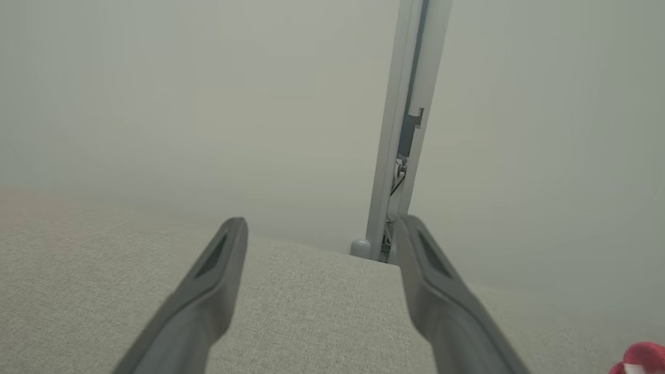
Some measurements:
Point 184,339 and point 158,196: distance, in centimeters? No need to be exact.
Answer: 76 cm
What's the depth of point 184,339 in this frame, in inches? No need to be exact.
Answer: The depth is 3 in.
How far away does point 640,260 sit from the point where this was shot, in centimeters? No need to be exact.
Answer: Looks like 62 cm.
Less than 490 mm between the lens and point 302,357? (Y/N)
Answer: Y
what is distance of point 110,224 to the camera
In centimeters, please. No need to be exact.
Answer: Its depth is about 42 cm.
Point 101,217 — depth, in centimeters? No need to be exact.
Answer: Approximately 44 cm.
